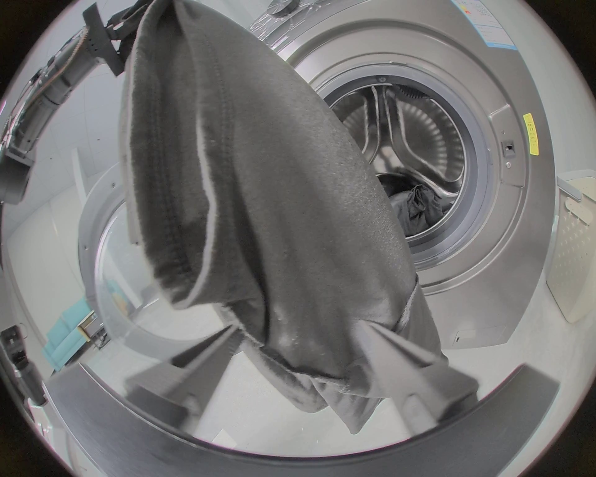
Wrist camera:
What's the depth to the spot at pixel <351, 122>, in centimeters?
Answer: 41.1
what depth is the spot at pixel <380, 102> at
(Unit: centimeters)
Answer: 34.3
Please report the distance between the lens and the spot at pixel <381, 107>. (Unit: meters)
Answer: 0.346
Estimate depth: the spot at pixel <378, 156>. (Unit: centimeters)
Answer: 41.8
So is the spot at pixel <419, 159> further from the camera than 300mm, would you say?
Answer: yes
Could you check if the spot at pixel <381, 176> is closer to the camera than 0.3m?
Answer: no
